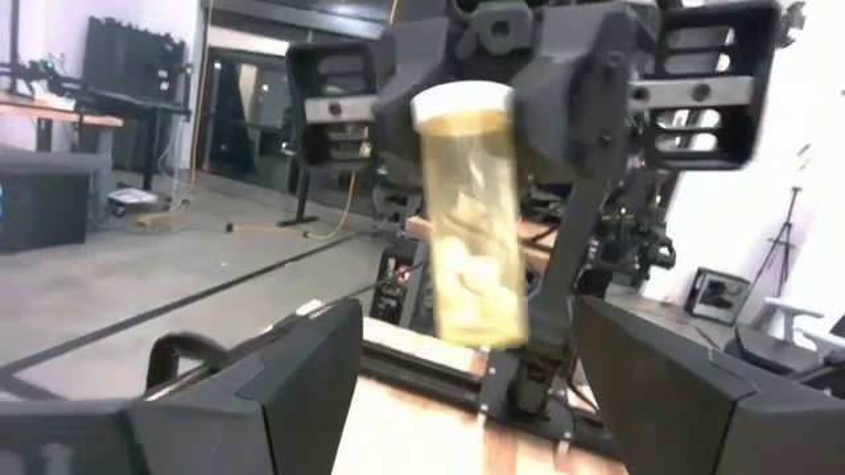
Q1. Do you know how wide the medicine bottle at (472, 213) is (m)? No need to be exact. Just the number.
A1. 0.02

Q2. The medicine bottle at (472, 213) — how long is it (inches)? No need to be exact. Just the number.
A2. 3

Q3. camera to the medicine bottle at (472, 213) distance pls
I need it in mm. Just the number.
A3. 104

